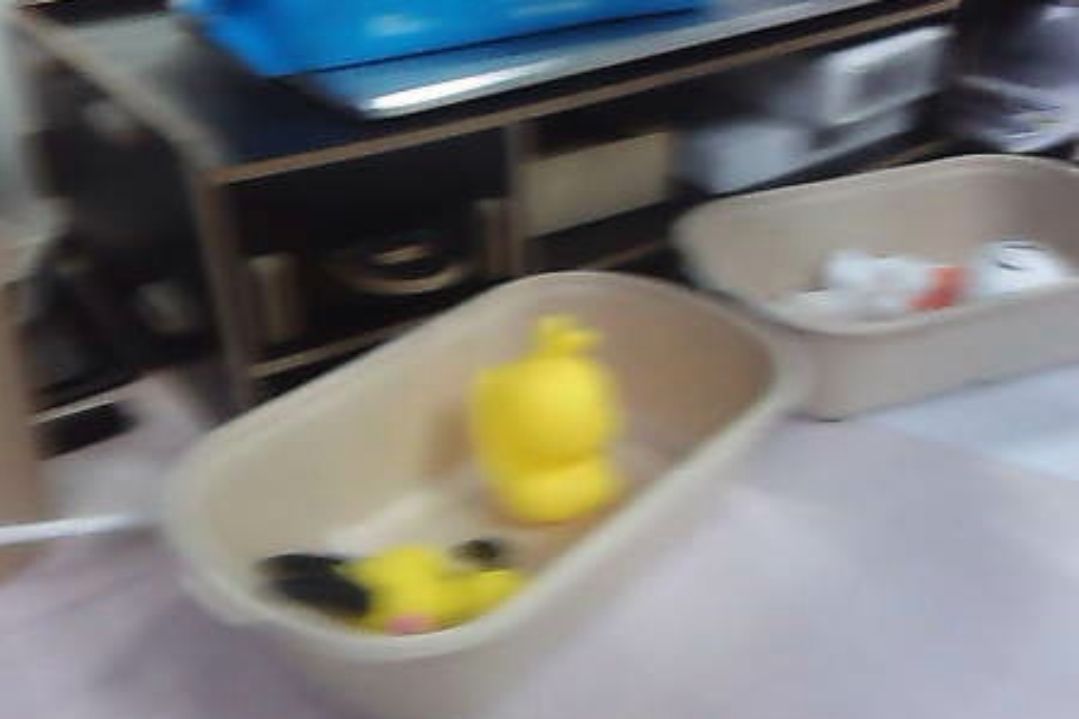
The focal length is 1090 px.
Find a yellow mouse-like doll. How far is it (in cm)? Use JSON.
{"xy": [546, 418], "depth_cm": 32.3}
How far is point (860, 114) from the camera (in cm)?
46.6
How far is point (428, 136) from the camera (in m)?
0.333
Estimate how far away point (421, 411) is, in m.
0.345
